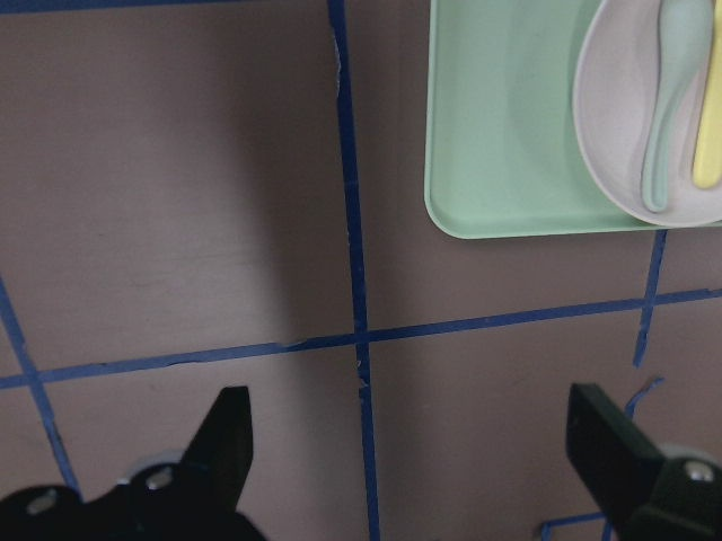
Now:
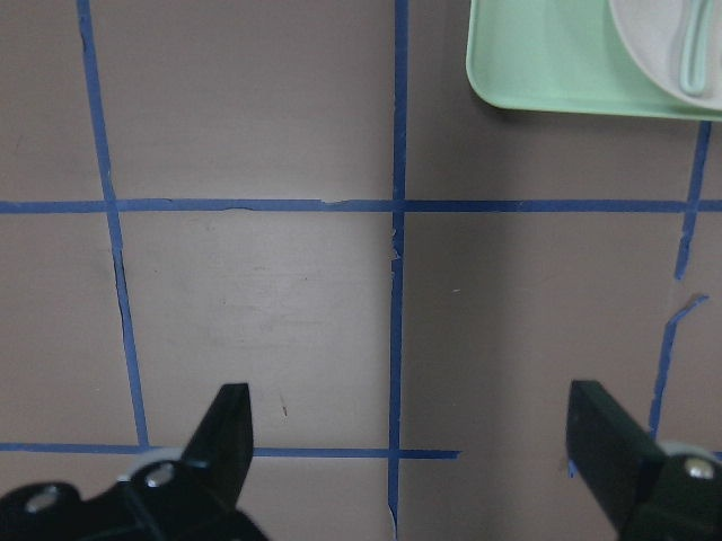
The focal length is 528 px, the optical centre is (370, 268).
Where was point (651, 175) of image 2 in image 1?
[611, 278]
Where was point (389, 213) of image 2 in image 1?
[352, 346]
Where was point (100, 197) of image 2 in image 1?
[19, 372]
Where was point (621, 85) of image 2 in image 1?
[581, 199]
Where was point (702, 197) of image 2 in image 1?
[658, 292]
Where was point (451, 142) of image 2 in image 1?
[413, 271]
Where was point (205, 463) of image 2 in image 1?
on the gripper
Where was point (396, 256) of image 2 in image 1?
[363, 384]
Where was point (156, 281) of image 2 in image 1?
[99, 444]
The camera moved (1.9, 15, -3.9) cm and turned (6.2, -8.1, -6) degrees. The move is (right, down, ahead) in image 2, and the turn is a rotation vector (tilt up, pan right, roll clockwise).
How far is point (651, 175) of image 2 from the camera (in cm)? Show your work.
Same point in image 1: (611, 278)
Lens distortion: small
Without the rotation = (611, 278) rotated by (-6.2, 8.1, 6) degrees = (706, 370)
Parallax in y = 370 - 175 = 195 px
Pixels from centre = 370 - 268 = 102 px
Depth = (focal length * move down - pixels from centre * move ahead) / parallax = (528 * 15 - 102 * (-3.9)) / 195 = (7920 - (-397.8)) / 195 = 8317.8 / 195 = 42.7 cm
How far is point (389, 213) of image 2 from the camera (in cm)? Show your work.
Same point in image 1: (352, 346)
Lens distortion: small
Without the rotation = (352, 346) rotated by (-6.2, 8.1, 6) degrees = (416, 408)
Parallax in y = 408 - 213 = 195 px
Pixels from centre = 408 - 268 = 140 px
Depth = (focal length * move down - pixels from centre * move ahead) / parallax = (528 * 15 - 140 * (-3.9)) / 195 = (7920 - (-546)) / 195 = 8466 / 195 = 43.4 cm
